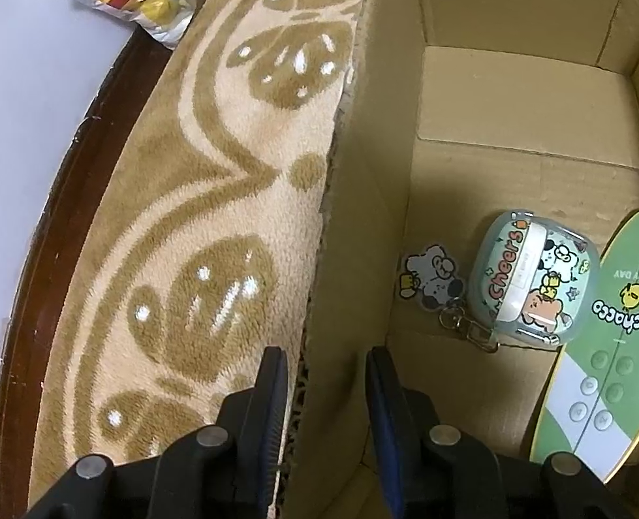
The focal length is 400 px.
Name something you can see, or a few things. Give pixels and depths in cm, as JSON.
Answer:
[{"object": "dog charm", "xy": [429, 274], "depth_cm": 18.2}, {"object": "cartoon-printed earbud case", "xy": [530, 284], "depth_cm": 14.5}, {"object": "green surfboard-shaped remote", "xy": [615, 346], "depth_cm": 13.0}]

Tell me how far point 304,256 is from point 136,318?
126 mm

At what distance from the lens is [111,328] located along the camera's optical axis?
25.4cm

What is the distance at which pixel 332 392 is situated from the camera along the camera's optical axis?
0.105 metres

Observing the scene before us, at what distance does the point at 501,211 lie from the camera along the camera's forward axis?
0.179 metres

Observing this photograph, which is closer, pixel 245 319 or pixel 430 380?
pixel 430 380

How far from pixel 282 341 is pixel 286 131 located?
0.130 metres

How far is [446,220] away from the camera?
18.6 centimetres

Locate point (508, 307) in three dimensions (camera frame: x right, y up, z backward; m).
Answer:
(0.075, -0.019, -0.147)

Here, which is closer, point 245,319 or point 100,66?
point 245,319

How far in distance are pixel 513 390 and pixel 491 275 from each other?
55 millimetres

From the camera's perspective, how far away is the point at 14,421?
0.815 meters

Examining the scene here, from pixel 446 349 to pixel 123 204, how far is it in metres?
0.253

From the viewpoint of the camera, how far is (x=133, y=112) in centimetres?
100.9

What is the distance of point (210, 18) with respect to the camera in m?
0.330

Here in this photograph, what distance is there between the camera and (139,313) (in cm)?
24.8

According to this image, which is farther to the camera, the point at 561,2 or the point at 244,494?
the point at 561,2

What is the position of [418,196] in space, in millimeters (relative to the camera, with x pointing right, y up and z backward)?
(49, 31, -192)
